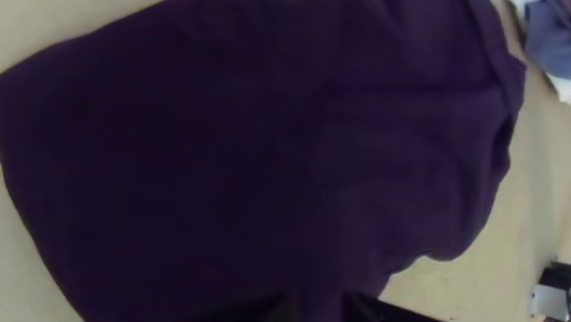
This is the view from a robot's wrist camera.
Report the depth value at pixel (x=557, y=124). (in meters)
0.443 meters or so.
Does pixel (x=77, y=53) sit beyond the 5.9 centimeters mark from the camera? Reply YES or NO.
YES.
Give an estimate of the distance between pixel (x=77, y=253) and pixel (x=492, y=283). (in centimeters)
I'd say 38.6 centimeters.
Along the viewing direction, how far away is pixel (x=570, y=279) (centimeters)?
About 39.6 centimeters.
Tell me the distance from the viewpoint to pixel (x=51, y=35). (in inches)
Pixel (x=51, y=35) sits about 5.7 inches away.
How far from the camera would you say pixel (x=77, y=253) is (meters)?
It's 0.140 meters away.
